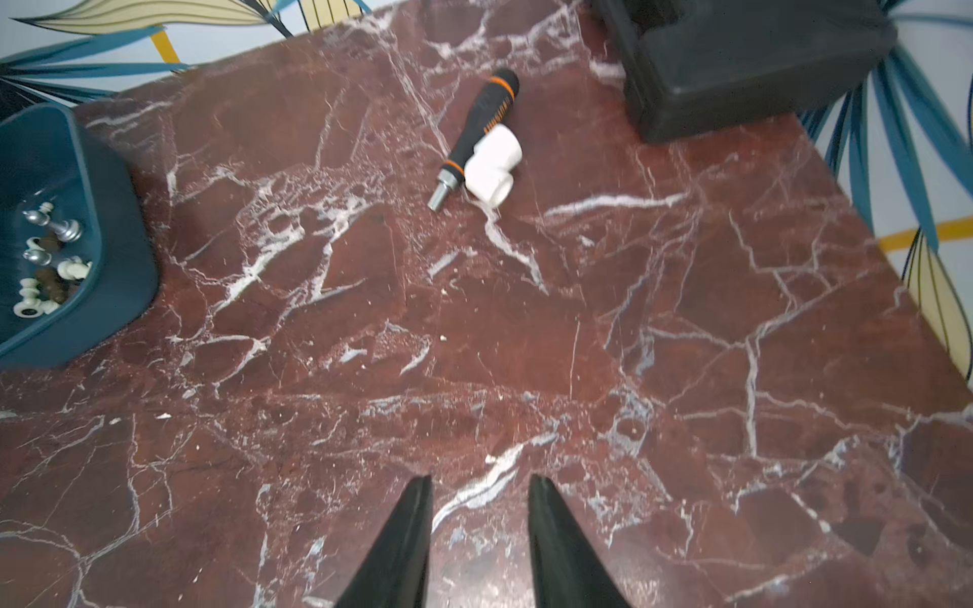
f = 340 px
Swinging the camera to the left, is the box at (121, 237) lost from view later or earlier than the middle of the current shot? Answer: Later
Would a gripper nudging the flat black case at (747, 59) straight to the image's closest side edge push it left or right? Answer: Right
